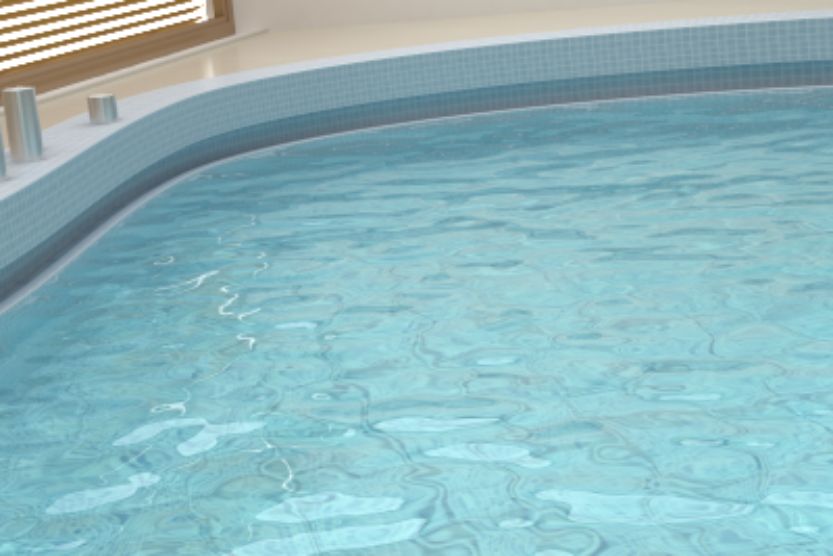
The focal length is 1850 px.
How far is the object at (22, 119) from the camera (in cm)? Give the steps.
Opposite edges: (17, 86), (28, 161)
Actual size: about 26.8 cm
Size in pixels = sqrt((28 - 17)^2 + (161 - 86)^2) = 76 px
Distance = focal length * actual size / size in pixels = 1850 * 26.8 / 76 = 652.4 cm
